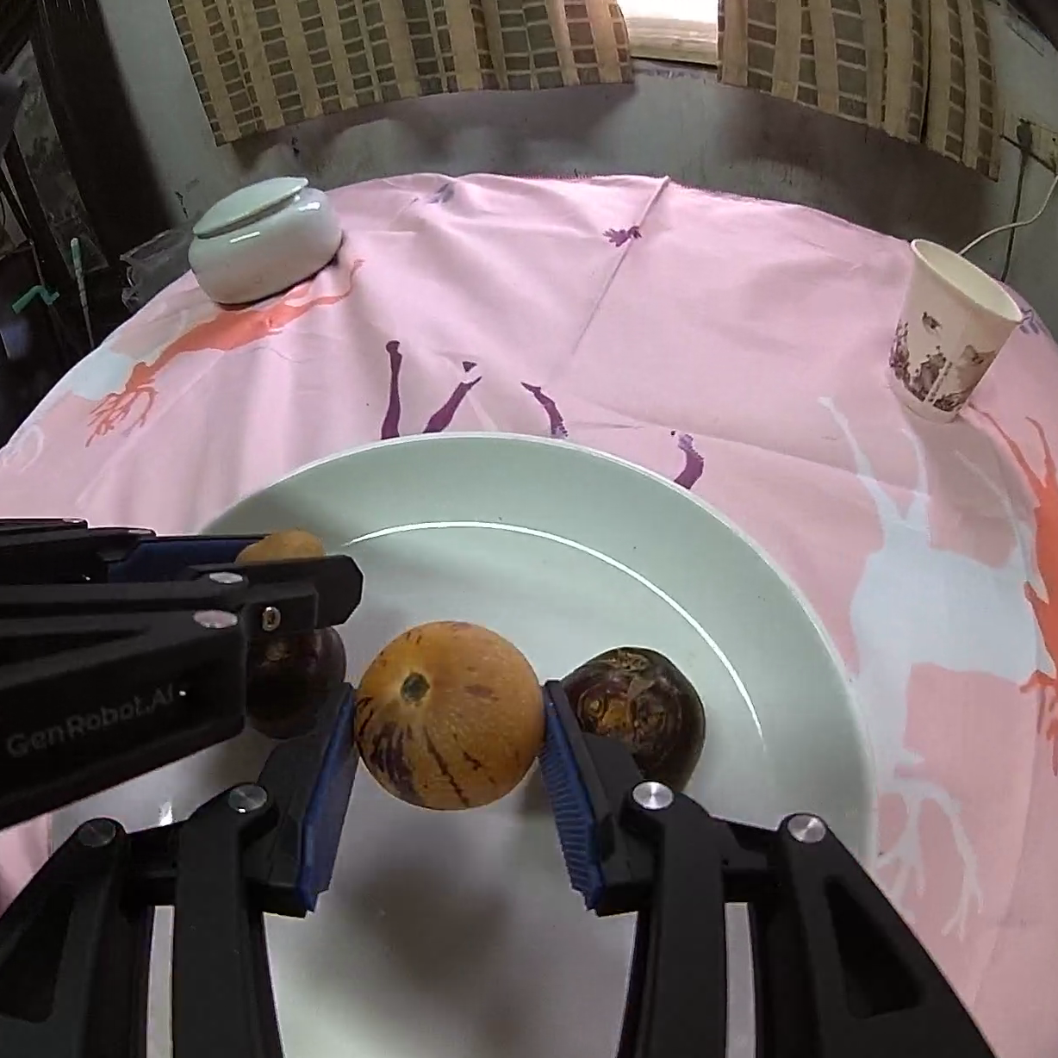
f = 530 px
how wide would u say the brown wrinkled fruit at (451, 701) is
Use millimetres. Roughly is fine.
40

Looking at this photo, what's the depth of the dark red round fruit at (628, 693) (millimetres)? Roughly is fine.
128

